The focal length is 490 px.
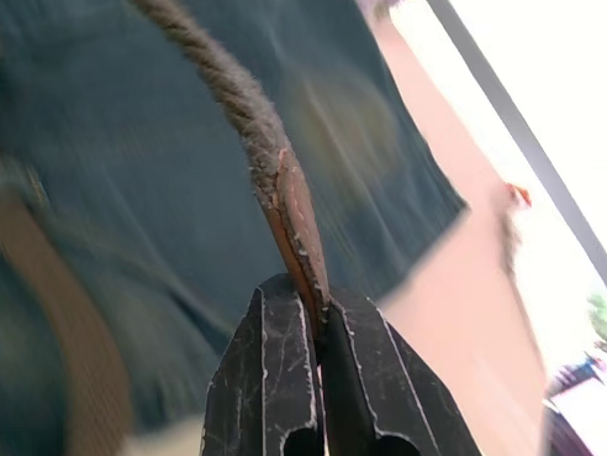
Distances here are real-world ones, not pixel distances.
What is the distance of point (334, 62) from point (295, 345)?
408mm

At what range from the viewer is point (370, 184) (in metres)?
0.402

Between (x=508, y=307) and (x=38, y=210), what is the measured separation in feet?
1.473

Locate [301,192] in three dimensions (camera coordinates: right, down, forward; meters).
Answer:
(0.000, -0.006, 0.087)

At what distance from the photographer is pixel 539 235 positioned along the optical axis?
55.1 centimetres

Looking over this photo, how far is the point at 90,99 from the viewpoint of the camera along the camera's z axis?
248mm

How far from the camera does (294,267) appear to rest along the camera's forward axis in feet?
0.269

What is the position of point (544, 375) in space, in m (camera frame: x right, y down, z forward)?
(0.246, 0.150, 0.498)

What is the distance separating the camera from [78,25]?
0.842ft

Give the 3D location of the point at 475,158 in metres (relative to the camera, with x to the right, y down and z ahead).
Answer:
(0.207, -0.083, 0.594)

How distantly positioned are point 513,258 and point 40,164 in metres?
0.470

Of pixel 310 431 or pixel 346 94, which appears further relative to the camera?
pixel 346 94

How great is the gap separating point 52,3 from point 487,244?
1.475ft

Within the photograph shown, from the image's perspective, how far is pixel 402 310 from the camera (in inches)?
14.69

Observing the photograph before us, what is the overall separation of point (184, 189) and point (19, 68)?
100mm

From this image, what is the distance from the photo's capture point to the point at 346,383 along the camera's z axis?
0.225ft

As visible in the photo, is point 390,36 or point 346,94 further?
point 390,36

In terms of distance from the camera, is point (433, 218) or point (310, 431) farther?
point (433, 218)

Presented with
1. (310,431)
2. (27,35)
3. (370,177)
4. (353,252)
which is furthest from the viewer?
(370,177)

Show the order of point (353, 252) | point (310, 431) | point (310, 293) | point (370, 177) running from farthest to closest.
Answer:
point (370, 177) → point (353, 252) → point (310, 293) → point (310, 431)

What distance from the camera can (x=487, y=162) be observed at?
2.060 feet

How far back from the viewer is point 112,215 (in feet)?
0.762
